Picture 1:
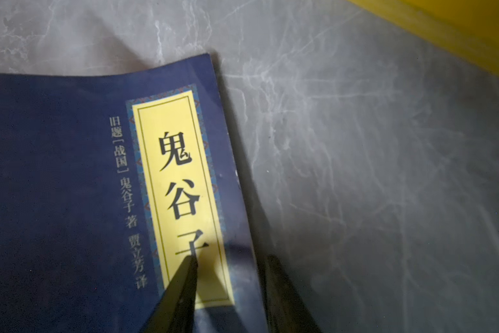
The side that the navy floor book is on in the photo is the left.
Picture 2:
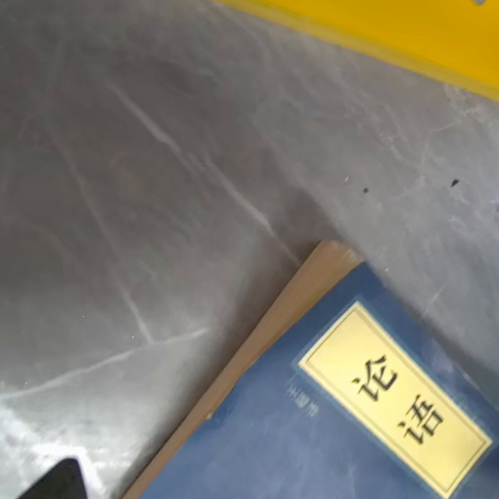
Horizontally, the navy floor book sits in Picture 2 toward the right.
